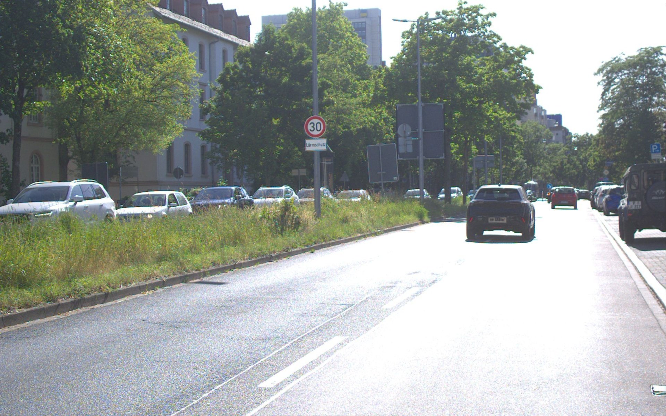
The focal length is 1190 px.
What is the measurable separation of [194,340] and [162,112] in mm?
52651

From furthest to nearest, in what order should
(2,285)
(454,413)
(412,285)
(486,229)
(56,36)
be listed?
(56,36)
(486,229)
(412,285)
(2,285)
(454,413)

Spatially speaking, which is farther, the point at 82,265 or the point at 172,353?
the point at 82,265

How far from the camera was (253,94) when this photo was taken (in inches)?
2815

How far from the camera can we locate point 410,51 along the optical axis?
220ft

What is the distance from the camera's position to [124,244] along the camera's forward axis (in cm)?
1656

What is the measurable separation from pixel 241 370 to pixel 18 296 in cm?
442

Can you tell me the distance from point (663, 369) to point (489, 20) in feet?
185

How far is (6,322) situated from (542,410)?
6413mm

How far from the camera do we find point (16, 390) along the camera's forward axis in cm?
878

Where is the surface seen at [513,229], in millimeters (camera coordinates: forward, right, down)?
(32572, 5009, 706)

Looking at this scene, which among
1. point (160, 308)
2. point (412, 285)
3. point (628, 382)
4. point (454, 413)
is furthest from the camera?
point (412, 285)

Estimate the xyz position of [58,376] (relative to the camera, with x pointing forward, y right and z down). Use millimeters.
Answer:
(9351, -2141, 1352)

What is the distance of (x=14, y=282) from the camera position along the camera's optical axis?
1379 cm

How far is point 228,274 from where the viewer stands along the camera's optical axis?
19.9 metres

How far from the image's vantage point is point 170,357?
10471 mm

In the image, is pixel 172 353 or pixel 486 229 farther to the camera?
pixel 486 229

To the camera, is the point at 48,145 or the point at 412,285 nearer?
the point at 412,285

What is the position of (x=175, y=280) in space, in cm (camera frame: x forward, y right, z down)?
(1753, -230, 112)

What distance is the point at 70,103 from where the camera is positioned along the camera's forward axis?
60.3m

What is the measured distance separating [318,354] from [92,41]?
126 ft

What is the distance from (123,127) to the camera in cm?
6054

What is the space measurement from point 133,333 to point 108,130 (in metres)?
49.6
